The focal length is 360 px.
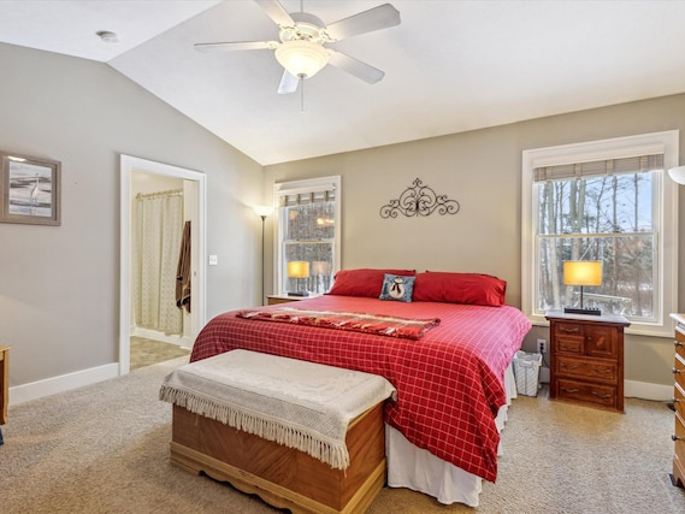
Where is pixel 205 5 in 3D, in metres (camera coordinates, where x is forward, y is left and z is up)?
(2.56, 0.97, 1.77)

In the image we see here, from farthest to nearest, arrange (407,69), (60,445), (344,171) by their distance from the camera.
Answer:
(344,171) → (407,69) → (60,445)

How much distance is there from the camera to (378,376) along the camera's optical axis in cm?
182

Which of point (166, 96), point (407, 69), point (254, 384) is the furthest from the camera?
point (166, 96)

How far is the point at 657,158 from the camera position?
293 cm

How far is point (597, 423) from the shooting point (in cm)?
253

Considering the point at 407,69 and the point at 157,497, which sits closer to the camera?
the point at 157,497

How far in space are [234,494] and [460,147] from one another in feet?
11.6

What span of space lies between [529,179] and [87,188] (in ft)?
13.5

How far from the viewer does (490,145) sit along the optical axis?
3.63 m

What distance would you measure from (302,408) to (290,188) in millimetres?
3818

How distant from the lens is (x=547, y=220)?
3414mm

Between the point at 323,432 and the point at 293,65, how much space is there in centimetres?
196

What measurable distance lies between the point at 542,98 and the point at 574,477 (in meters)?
2.85

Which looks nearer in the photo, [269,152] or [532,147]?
[532,147]

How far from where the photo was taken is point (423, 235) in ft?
13.2

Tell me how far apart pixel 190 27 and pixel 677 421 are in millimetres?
4065

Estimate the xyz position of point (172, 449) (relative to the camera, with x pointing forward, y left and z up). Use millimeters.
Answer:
(2020, 942, -1069)

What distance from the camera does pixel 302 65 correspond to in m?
2.11

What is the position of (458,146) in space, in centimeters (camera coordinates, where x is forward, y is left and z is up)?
(380, -122, 117)

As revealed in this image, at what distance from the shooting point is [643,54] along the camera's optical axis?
2.52 m

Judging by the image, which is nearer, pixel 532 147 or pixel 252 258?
pixel 532 147

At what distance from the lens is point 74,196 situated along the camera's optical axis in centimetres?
324
